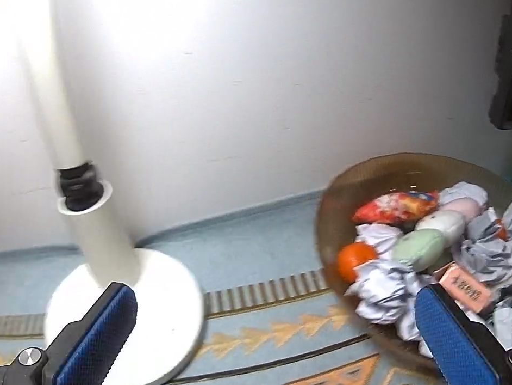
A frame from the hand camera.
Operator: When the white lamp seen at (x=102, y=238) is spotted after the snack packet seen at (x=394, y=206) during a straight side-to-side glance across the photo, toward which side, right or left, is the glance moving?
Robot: left
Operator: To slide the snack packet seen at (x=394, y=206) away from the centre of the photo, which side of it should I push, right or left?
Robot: left
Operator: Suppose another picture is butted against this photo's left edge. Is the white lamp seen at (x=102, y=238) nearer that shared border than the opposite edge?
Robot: yes
